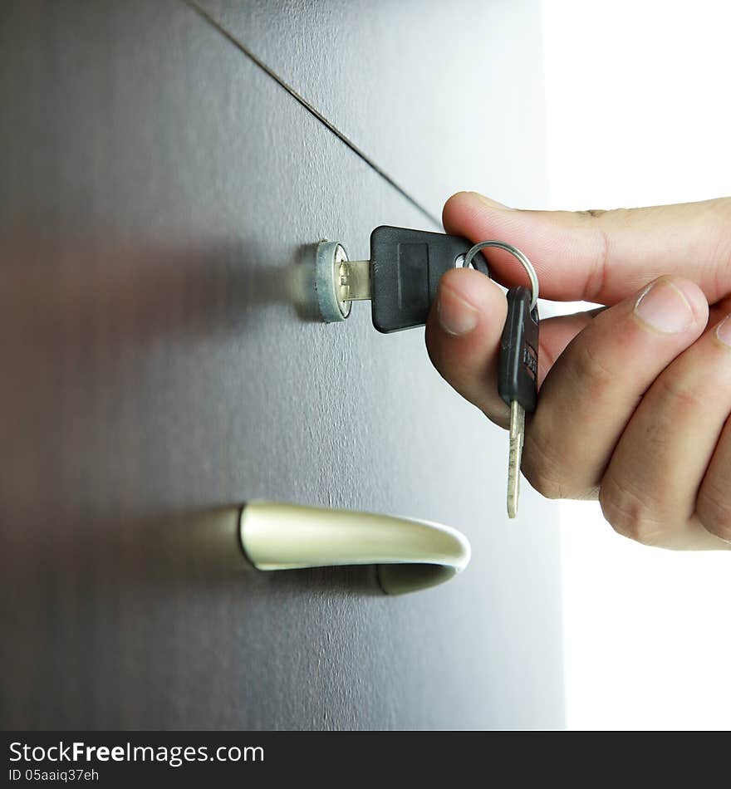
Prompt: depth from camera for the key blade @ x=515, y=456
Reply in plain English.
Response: The distance from the camera to the key blade @ x=515, y=456 is 12.6 inches.

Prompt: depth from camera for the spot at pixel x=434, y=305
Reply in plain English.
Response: The distance from the camera to the spot at pixel x=434, y=305 is 12.9 inches.

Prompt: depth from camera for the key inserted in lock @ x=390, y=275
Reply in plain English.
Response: The distance from the camera to the key inserted in lock @ x=390, y=275 is 12.4 inches.

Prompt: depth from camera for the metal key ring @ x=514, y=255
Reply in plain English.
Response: The distance from the camera to the metal key ring @ x=514, y=255 is 13.8 inches.

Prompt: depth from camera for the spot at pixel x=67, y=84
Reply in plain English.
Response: The distance from the camera to the spot at pixel x=67, y=84 is 8.7 inches.

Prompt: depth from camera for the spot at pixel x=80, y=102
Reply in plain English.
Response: The distance from the camera to the spot at pixel x=80, y=102 is 8.8 inches.

